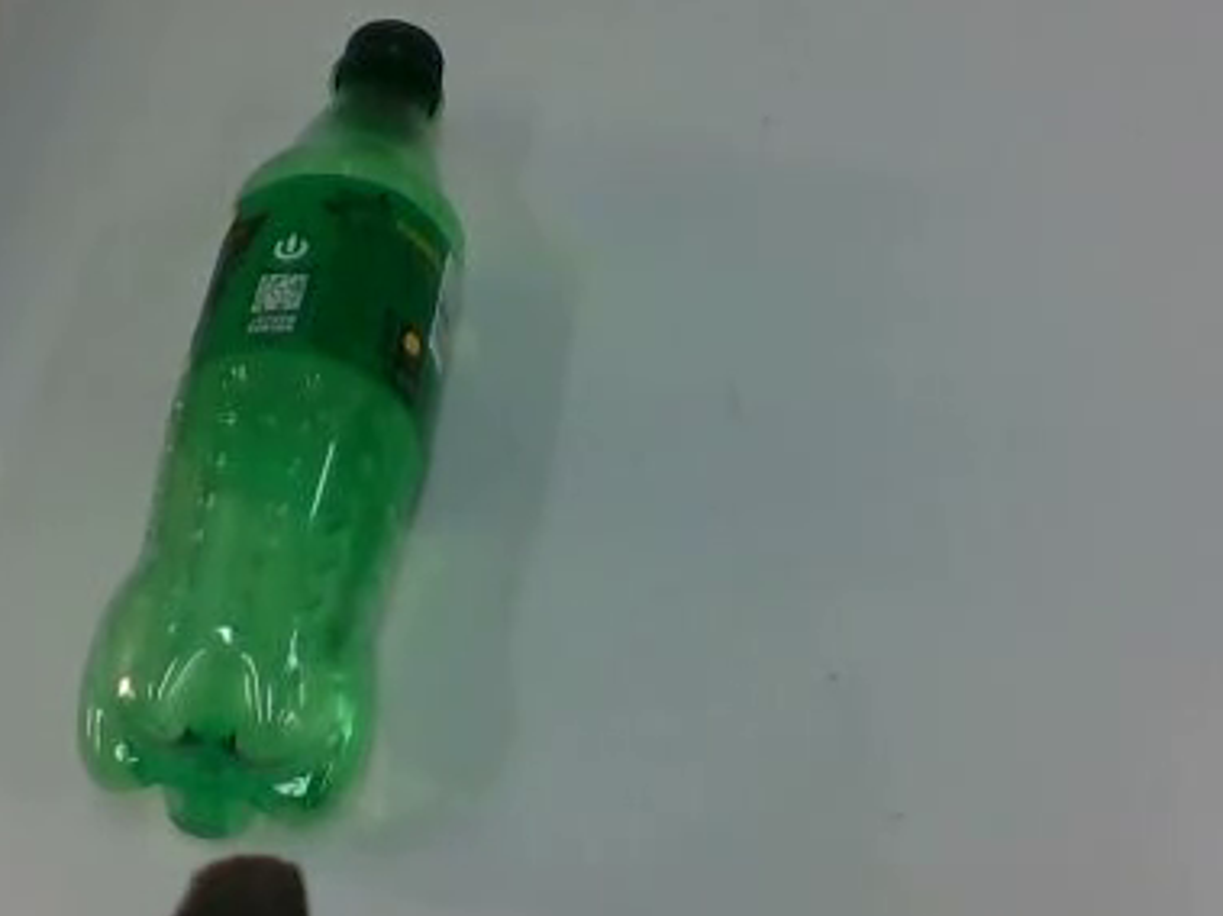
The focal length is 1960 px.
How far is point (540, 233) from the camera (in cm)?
56.0
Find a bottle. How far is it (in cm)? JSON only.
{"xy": [227, 688], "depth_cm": 40.9}
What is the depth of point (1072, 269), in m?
0.55
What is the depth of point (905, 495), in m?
0.50
